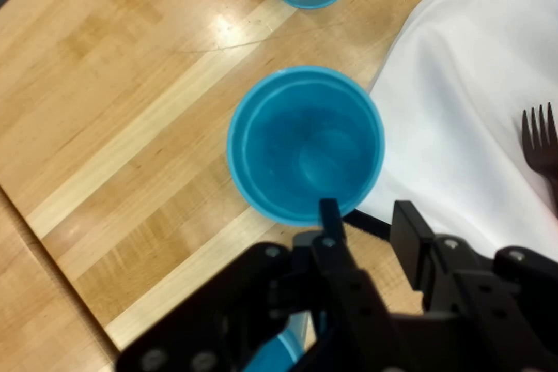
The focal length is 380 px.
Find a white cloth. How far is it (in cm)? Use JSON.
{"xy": [489, 58], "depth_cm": 30.3}
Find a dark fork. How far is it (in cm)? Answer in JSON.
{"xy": [542, 151], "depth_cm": 29.6}
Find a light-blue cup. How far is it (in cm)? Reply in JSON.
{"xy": [322, 104], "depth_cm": 21.3}
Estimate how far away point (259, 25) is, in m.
0.331
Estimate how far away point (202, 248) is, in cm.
33.8
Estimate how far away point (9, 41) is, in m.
0.365
